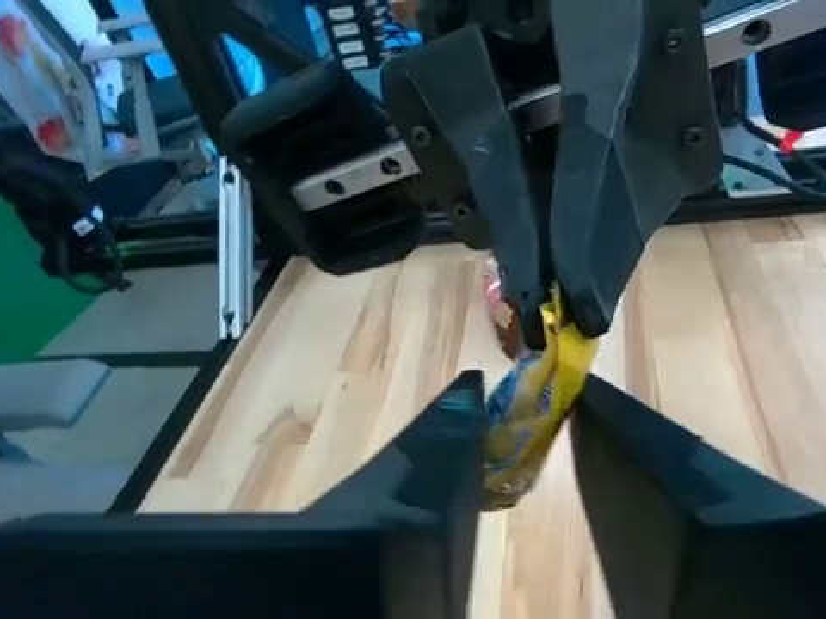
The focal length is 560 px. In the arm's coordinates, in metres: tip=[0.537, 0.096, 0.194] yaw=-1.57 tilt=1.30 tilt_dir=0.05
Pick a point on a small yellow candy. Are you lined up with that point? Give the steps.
Small yellow candy: pixel (532, 394)
Going straight down, the gripper lands at: (542, 404)
Error right in the image ≈ 0.000 m
Error up in the image ≈ -0.011 m
Image right, in the arm's axes = (cos(yaw), sin(yaw)) = (cos(-1.57), sin(-1.57)) = (0.001, -1.000)
Image up, in the arm's axes = (-sin(yaw), cos(yaw)) = (1.000, 0.001)
Move = error right × image right + error up × image up = 0.000 × (0.001, -1.000) + (-0.011) × (1.000, 0.001) = (-0.011, 0.000) m
Goal = tip + move = (0.537, 0.096) + (-0.011, 0.000) = (0.526, 0.096) m
Length of the move = √((-0.011)² + 0.000²) = 0.011 m
Lined up (within 0.02 m)? 0.011 < 0.02, so yes
